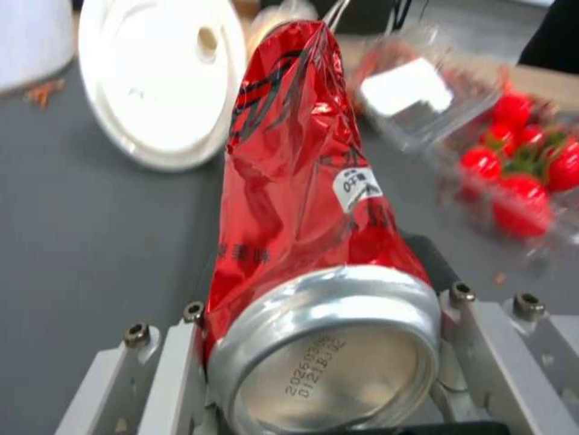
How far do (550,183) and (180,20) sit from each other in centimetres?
27.7

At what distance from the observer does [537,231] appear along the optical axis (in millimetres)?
176

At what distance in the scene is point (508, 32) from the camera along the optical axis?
2.46 m

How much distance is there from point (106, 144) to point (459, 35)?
3003 millimetres

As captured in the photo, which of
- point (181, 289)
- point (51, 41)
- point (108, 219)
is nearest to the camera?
point (181, 289)

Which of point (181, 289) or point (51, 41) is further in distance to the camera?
point (51, 41)

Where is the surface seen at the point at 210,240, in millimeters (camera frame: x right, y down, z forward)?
(-40, 7, 156)

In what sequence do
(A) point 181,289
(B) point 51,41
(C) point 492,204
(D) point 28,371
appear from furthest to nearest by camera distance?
(B) point 51,41, (C) point 492,204, (A) point 181,289, (D) point 28,371

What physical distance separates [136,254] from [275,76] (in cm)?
9.1

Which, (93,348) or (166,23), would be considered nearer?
(93,348)

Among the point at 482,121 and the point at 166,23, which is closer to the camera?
the point at 166,23

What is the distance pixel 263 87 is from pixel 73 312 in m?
0.10

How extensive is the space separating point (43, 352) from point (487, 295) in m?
0.20

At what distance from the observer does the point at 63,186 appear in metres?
0.17

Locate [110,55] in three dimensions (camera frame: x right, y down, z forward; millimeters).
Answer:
(-92, -66, 154)

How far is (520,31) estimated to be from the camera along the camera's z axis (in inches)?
96.49

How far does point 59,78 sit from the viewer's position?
0.845 ft

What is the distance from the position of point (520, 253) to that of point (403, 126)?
10.2 centimetres

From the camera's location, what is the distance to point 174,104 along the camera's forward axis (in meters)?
0.17

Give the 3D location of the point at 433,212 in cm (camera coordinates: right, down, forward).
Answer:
(9.8, -0.6, 19.8)

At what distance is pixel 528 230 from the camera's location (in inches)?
7.03

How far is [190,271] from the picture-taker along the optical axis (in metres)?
0.14

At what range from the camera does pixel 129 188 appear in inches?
6.85
